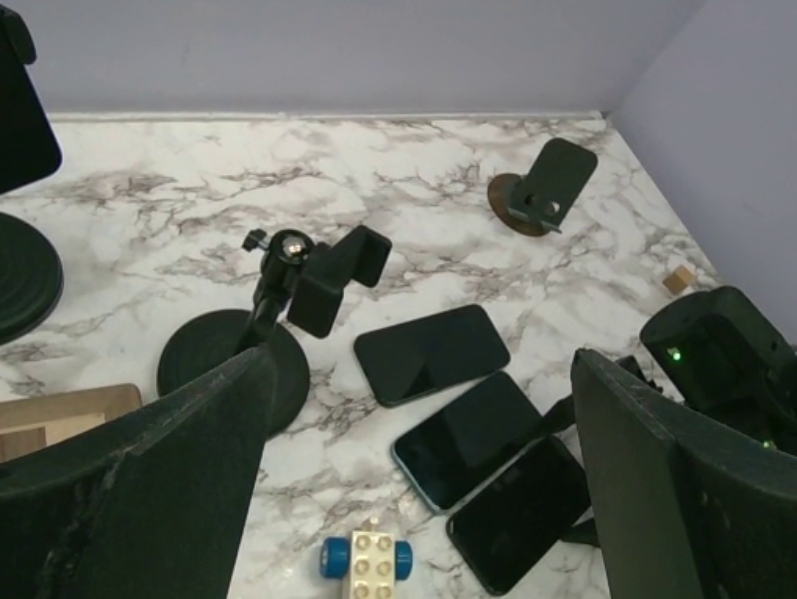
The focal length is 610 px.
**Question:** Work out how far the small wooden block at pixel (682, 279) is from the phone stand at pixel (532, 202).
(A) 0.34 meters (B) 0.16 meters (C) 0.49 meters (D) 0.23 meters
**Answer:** D

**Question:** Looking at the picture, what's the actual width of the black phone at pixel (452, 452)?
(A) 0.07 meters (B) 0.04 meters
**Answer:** A

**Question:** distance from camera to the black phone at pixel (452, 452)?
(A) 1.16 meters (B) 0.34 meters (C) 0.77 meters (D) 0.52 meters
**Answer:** D

